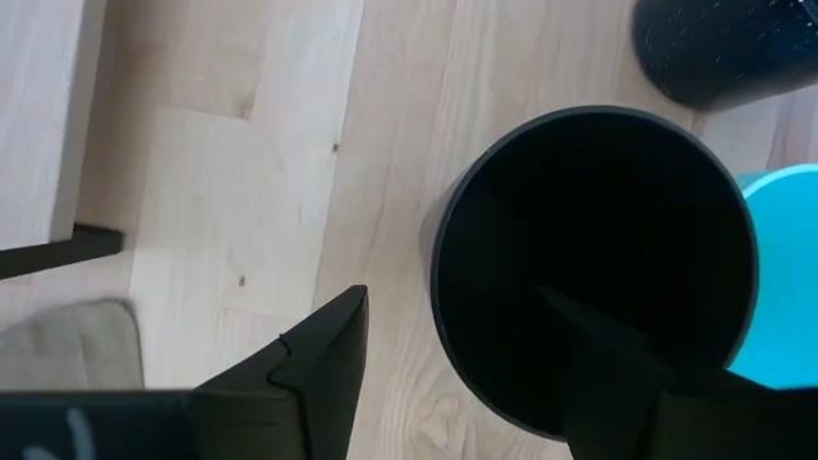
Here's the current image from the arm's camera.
If the photo were rotated 90 degrees clockwise, would the light blue mug located at x=776, y=357 appear above or below the dark cup located at x=594, y=211?
below
If the hand sits mid-frame, which side of it, left or right, has more room to spare because of the dark cup located at x=594, y=211?
left
Rotating the image by a full turn, which half holds the light blue mug located at x=776, y=357, right or left?
right
With image rows numbered from the top starting at zero, is the row number of the dark cup located at x=594, y=211 larger than that of the light blue mug located at x=776, y=357?
no
